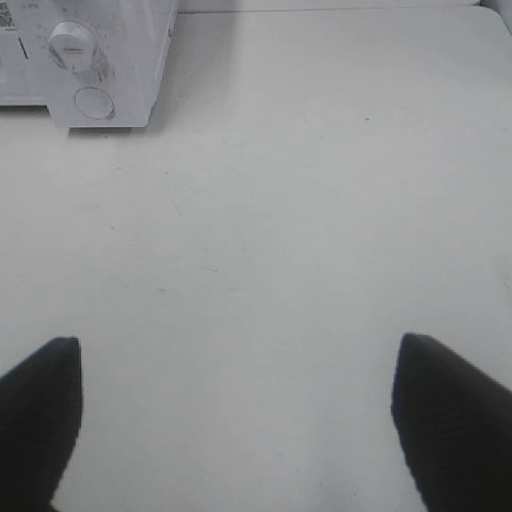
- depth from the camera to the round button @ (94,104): 50.1 cm.
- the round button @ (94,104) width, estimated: 3.5 cm.
